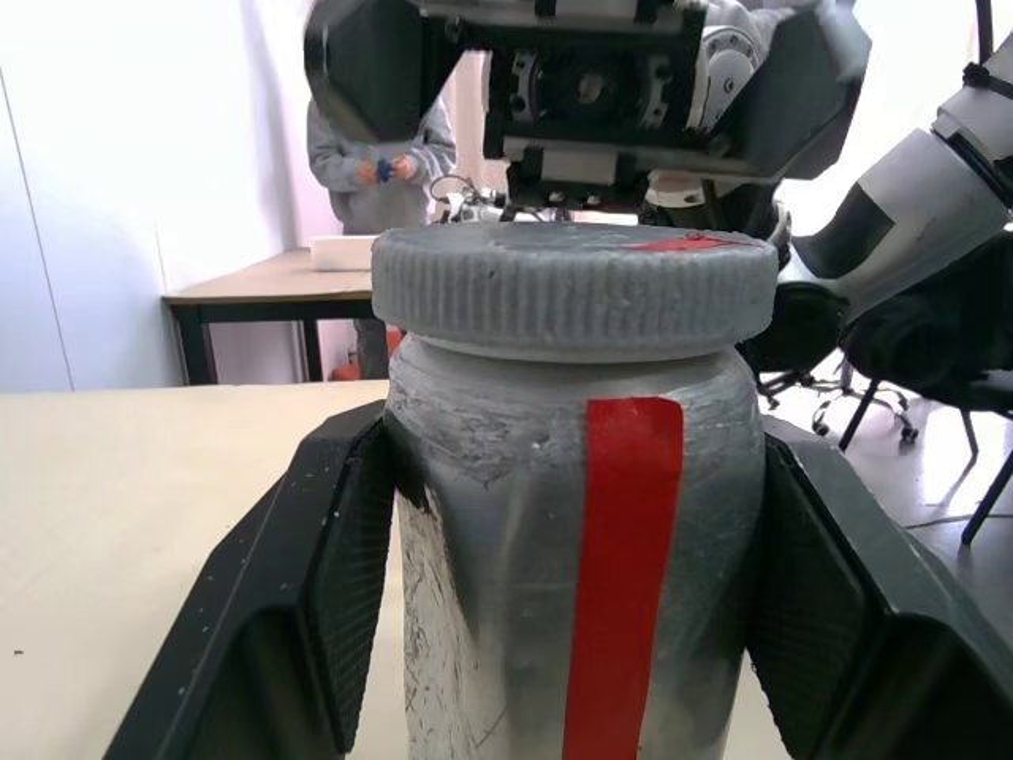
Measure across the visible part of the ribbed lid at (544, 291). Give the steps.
Real span ≈ 4.8 cm
Opposite edges: (373, 287), (773, 298)
Span in the image = sqrt((773 - 373)^2 + (298 - 287)^2) = 400 px
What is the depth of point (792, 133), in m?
0.114
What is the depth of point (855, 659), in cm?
6.1
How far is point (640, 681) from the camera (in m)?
0.075
